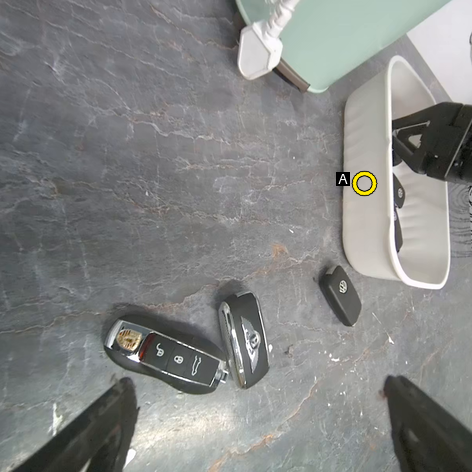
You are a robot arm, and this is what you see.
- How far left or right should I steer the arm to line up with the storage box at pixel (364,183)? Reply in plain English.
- My estimate is 112 mm to the right.
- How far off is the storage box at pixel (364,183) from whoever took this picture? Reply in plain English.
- The depth is 285 mm.
